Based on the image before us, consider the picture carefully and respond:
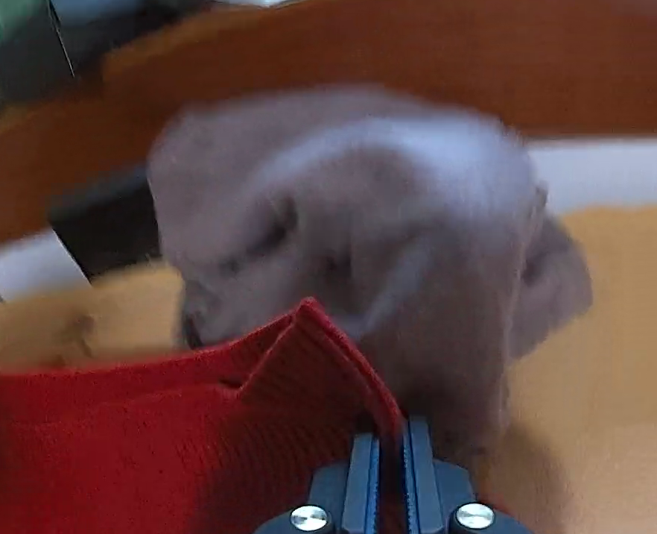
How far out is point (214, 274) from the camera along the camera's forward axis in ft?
0.848

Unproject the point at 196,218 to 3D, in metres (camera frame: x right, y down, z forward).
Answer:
(-0.078, -0.029, 0.261)

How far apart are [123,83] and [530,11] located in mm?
252

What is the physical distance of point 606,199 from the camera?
0.272 meters

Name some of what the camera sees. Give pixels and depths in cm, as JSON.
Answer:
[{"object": "grey garment", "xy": [367, 219], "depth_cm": 14.7}, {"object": "wooden sill", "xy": [471, 40], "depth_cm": 22.7}, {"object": "sweater", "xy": [47, 473], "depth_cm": 17.2}]

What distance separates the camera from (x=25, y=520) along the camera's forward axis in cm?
16.2

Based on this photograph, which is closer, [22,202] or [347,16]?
[347,16]

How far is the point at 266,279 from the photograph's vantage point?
0.210 metres

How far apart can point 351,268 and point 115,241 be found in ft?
0.802

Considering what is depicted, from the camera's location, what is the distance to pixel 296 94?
25.0 centimetres

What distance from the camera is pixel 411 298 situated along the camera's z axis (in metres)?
0.126

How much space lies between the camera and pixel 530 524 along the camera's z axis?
0.441ft

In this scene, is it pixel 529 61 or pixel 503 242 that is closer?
pixel 503 242

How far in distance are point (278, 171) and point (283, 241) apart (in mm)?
39

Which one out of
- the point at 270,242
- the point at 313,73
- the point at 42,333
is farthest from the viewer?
the point at 42,333

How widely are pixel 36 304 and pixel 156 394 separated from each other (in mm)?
280

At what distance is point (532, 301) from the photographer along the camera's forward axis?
0.189 m

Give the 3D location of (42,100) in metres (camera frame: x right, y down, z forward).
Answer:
(-0.215, -0.127, 0.275)
